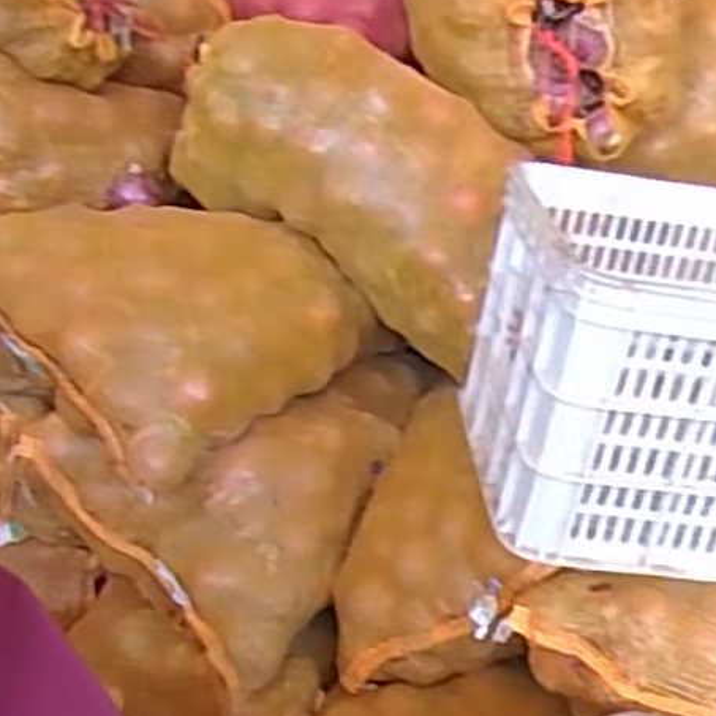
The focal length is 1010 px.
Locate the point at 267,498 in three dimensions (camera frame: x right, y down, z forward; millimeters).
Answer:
(-107, 168, 1199)

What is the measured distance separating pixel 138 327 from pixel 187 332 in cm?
5.6

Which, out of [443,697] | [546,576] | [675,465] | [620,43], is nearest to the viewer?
[675,465]

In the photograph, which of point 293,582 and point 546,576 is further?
point 293,582

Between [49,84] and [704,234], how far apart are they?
0.900m

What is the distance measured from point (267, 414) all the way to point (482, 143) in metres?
0.459

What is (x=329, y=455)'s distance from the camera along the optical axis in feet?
4.127

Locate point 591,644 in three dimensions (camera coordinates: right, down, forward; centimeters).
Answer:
(22.2, 27.1, 95.1)

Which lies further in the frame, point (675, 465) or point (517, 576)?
point (517, 576)

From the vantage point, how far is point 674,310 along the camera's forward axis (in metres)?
0.822

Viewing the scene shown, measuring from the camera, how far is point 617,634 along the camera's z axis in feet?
3.110

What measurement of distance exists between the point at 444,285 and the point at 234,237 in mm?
274

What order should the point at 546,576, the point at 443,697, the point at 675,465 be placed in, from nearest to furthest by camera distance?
the point at 675,465, the point at 546,576, the point at 443,697

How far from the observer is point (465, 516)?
3.594 ft

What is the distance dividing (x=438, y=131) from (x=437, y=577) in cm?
56.2

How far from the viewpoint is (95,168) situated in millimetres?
1450

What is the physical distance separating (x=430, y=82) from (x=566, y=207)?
354mm

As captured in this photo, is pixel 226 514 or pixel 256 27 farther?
pixel 256 27

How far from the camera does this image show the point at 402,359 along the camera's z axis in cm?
158.1

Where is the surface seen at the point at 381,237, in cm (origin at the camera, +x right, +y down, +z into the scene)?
(3.0, -15.0, 128.2)

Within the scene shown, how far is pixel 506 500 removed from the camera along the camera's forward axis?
93.5 centimetres

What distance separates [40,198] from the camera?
140.7cm

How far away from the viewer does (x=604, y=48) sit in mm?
1283
